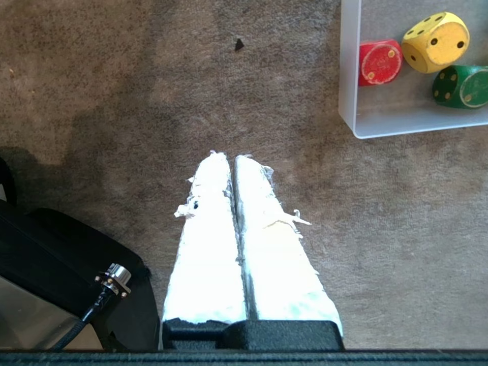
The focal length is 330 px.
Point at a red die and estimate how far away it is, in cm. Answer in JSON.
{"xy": [379, 61], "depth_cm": 36.9}
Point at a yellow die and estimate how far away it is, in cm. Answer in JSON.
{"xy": [434, 41], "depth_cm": 36.3}
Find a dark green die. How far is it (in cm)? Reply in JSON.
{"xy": [465, 86], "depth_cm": 37.7}
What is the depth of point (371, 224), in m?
0.511
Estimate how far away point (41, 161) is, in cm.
48.5
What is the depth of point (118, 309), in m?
0.356
